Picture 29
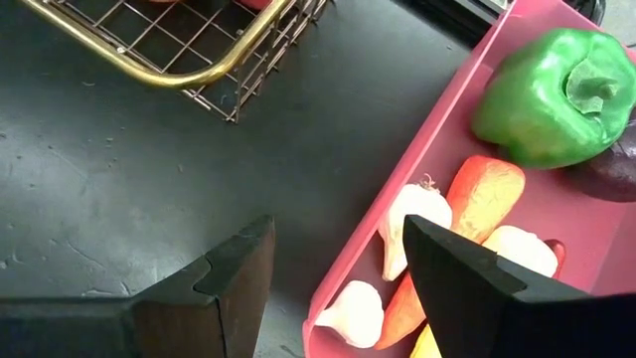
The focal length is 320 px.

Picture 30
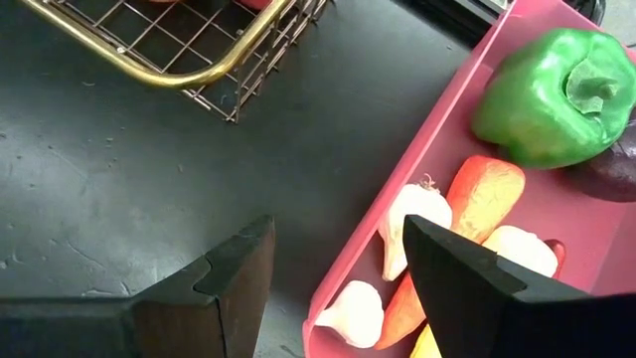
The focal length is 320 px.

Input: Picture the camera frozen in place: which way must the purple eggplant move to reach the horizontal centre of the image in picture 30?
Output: left
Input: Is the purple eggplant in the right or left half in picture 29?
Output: right
